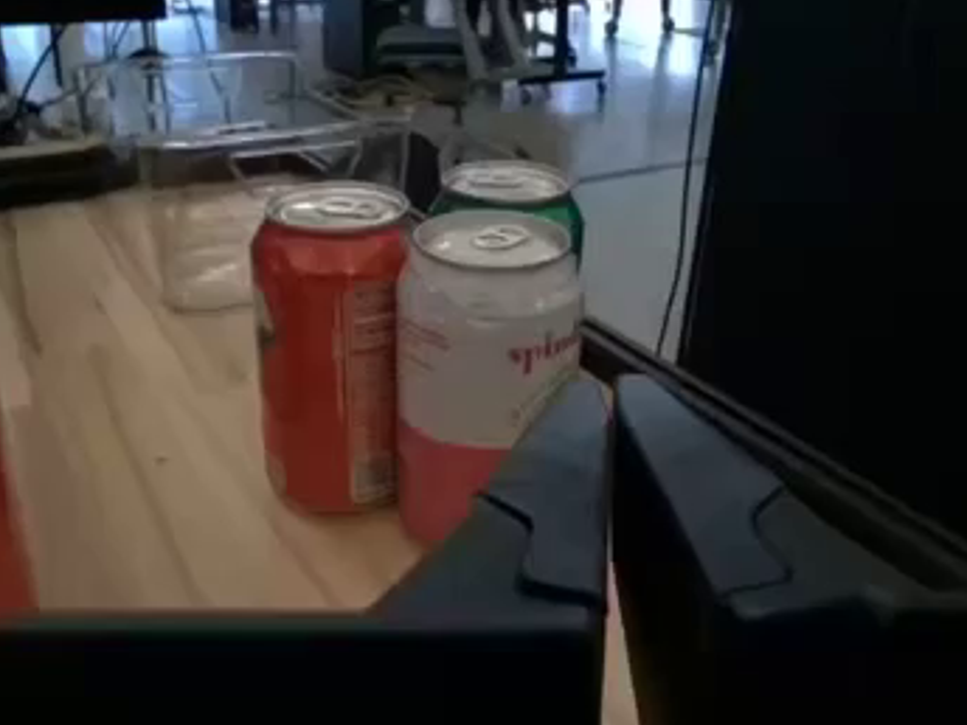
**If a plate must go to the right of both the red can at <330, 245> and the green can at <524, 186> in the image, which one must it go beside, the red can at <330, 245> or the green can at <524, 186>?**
The green can.

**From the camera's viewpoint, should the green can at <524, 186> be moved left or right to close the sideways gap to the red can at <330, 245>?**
Left.

